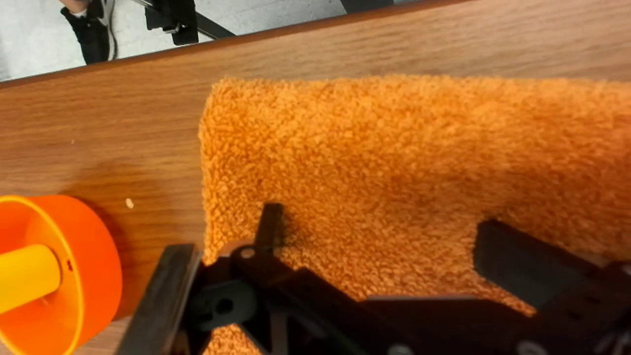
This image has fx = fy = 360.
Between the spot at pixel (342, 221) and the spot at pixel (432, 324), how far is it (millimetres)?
Just about 74 mm.
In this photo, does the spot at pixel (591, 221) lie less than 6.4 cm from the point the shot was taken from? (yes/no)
no
